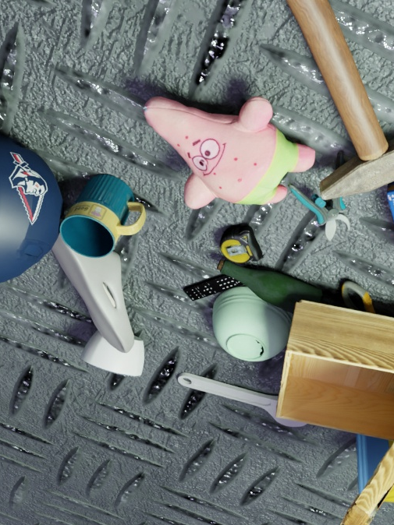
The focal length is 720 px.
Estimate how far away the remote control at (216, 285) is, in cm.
120.9
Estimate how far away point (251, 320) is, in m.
1.194
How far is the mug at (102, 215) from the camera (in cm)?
107.9
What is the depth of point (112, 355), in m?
1.282
